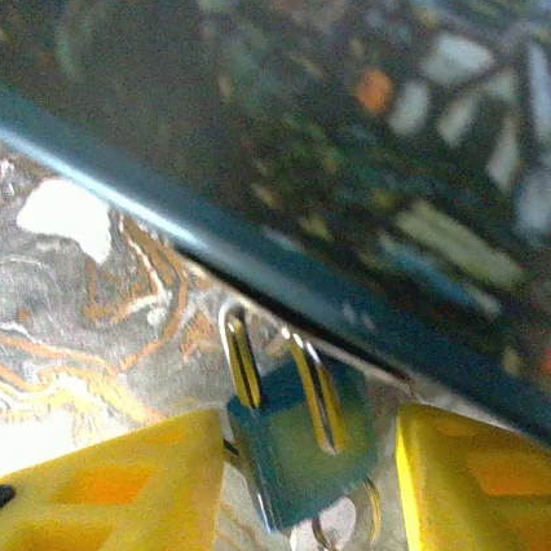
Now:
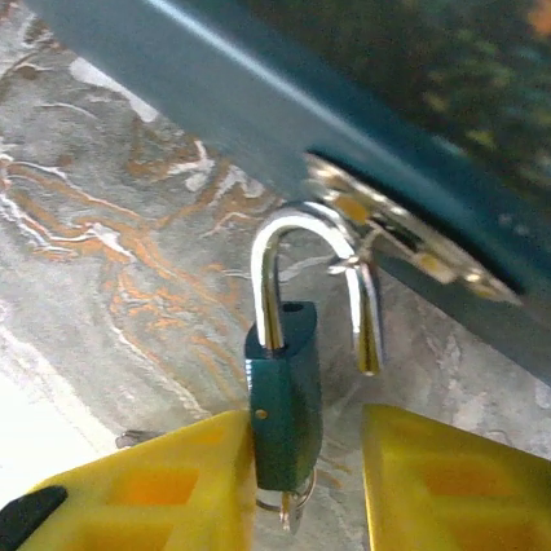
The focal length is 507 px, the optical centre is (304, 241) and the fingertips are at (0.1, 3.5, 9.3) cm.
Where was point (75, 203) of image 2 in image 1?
[39, 357]
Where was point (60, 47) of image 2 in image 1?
[4, 201]
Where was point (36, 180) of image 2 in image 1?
out of view
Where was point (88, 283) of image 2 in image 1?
[62, 438]
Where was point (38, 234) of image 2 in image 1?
[5, 396]
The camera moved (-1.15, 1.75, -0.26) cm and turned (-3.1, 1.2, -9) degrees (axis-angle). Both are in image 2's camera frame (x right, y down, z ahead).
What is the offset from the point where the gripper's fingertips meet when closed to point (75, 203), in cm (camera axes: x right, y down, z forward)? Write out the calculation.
In image 1: (39, 357)
Lens distortion: small
With the camera's turn undone = (39, 357) rotated by (3.1, -1.2, 9) degrees = (15, 286)
Disparity in y = 286 - 203 = 83 px
Pixels from centre = 286 - 241 = 45 px
Depth = (focal length × move down - pixels from centre × move ahead) / disparity = (507 × 1.75 - 45 × (-0.26)) / 83 = (887.25 - (-11.7)) / 83 = 898.95 / 83 = 10.8 cm
Right of the camera = (x - centre x) × depth / focal length = (75 - 304) × 10.8 / 507 = -4.9 cm
Down from the camera = (y - centre y) × depth / focal length = (203 - 241) × 10.8 / 507 = -0.8 cm
From the fingertips = (right, down, depth) - fingertips = (-4.9, -0.8, 10.8) - (0.1, 3.5, 9.3) = (-5.0, -4.3, 1.5) cm
Between the fingers? no
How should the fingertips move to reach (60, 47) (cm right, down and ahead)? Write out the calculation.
In image 1: (4, 201)
Lens distortion: small
With the camera's turn undone = (4, 201) rotated by (3.1, -1.2, 9) degrees = (-1, 124)
Disparity in y = 124 - 47 = 77 px
Pixels from centre = 124 - 241 = -117 px
Depth = (focal length × move down - pixels from centre × move ahead) / disparity = (507 × 1.75 - (-117) × (-0.26)) / 77 = (887.25 - 30.42) / 77 = 856.83 / 77 = 11.1 cm
Right of the camera = (x - centre x) × depth / focal length = (60 - 304) × 11.1 / 507 = -5.3 cm
Down from the camera = (y - centre y) × depth / focal length = (47 - 241) × 11.1 / 507 = -4.2 cm
From the fingertips = (right, down, depth) - fingertips = (-5.3, -4.2, 11.1) - (0.1, 3.5, 9.3) = (-5.4, -7.7, 1.8) cm
Between the fingers? no
